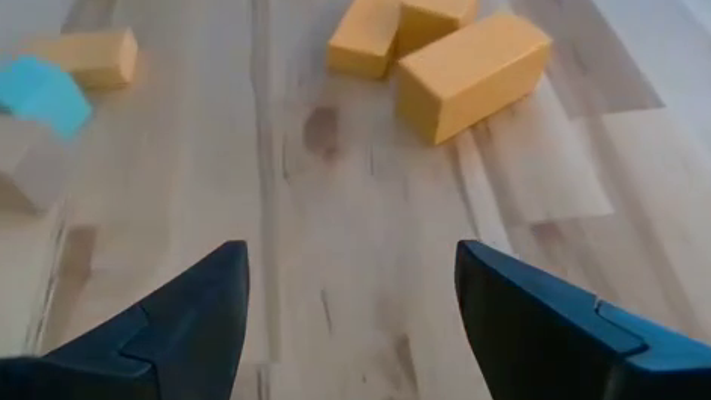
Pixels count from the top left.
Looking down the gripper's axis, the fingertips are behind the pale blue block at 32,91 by 0.122 m.
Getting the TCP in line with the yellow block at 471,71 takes 0.054 m to the right and 0.025 m up.
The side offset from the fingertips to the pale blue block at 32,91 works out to 0.136 m to the left.
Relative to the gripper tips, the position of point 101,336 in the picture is lower.
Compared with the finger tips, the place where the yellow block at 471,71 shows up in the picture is higher.
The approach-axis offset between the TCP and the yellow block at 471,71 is 0.106 m.
